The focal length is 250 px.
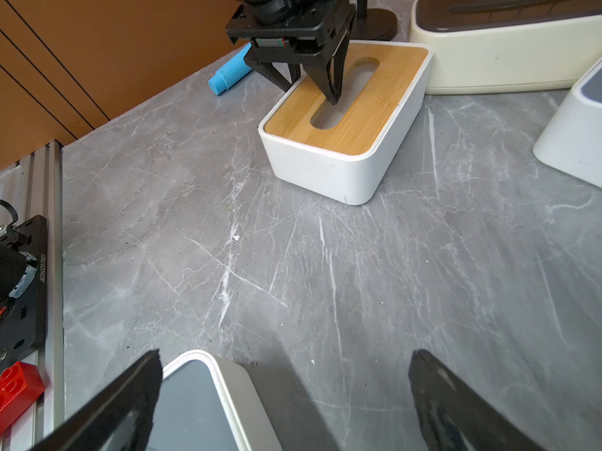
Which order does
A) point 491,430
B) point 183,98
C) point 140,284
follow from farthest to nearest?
point 183,98
point 140,284
point 491,430

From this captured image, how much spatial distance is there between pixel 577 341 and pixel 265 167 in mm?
305

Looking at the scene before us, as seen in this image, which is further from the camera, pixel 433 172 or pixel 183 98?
pixel 183 98

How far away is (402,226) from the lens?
0.247 meters

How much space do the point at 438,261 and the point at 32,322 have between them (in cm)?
40.6

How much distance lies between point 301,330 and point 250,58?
244 mm

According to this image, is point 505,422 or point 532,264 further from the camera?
point 532,264

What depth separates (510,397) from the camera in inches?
6.80

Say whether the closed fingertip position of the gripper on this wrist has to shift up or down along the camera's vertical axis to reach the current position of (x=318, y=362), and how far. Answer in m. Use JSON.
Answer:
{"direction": "down", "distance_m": 0.050}

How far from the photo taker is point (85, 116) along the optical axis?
0.477m

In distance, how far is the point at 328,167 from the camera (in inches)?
9.41

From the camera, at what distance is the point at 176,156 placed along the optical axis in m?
0.367

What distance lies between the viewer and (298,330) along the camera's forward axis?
0.213 metres

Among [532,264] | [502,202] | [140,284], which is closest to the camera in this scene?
[532,264]

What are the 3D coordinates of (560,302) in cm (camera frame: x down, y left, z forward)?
(5.2, -18.6, 19.5)

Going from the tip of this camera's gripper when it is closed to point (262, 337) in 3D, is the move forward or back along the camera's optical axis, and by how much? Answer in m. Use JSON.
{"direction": "forward", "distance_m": 0.119}

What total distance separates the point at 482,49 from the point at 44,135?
2.355 feet

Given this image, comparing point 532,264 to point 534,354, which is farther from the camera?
point 532,264

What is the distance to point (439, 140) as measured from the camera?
11.59 inches

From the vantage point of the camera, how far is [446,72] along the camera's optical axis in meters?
0.306

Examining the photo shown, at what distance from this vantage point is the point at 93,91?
460 millimetres

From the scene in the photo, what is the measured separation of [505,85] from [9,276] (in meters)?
0.596

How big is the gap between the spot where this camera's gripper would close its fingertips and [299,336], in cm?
12.1

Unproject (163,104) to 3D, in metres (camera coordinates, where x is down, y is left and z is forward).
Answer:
(-0.215, 0.263, 0.462)

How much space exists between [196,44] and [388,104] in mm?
464

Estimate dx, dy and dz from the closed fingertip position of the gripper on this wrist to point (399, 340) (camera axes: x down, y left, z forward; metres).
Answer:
(0.033, -0.079, 0.102)

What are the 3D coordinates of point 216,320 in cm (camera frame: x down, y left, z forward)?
(8.1, 7.9, 23.0)
